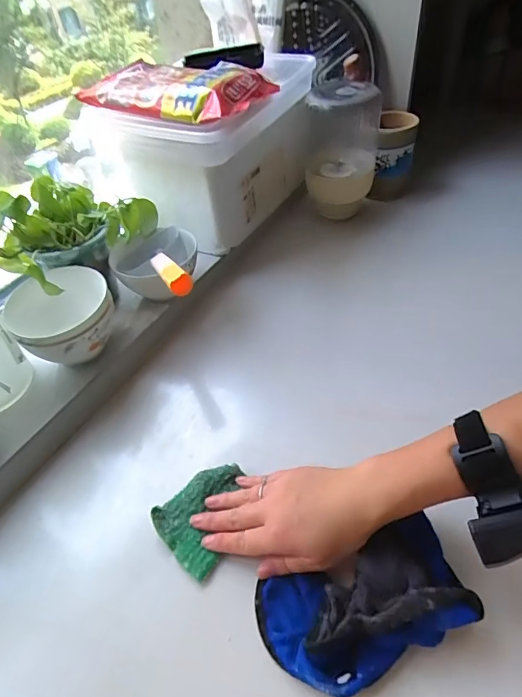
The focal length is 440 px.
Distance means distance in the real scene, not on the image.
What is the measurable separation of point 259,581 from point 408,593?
12.1cm

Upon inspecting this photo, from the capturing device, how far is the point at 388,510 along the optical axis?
0.331 metres

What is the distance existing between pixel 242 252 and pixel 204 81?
305 millimetres

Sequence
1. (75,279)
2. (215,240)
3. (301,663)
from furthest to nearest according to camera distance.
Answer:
1. (215,240)
2. (75,279)
3. (301,663)

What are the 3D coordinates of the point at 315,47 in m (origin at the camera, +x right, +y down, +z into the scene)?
(0.090, -0.497, 0.731)

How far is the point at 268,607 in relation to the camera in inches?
14.25

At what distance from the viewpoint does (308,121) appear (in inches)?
25.87

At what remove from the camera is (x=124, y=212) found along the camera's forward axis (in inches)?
20.51

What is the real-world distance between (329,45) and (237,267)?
1.286 ft

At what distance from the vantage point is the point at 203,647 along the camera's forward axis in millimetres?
357

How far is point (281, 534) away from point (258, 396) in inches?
18.52

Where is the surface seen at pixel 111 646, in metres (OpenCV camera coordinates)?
(-0.126, 0.250, 0.372)

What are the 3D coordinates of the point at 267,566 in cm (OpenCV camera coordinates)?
(0.6, 18.3, 37.2)

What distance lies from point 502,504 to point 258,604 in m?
0.206

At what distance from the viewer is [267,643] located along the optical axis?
346 mm

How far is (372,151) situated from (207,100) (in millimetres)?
344

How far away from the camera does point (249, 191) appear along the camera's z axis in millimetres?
641

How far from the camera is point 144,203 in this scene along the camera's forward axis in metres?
0.596

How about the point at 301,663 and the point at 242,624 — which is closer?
the point at 301,663

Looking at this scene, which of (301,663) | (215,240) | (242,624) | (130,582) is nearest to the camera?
(301,663)

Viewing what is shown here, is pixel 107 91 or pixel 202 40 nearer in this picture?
pixel 107 91

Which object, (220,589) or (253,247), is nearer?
(220,589)

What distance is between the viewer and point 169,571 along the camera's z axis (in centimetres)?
39.4
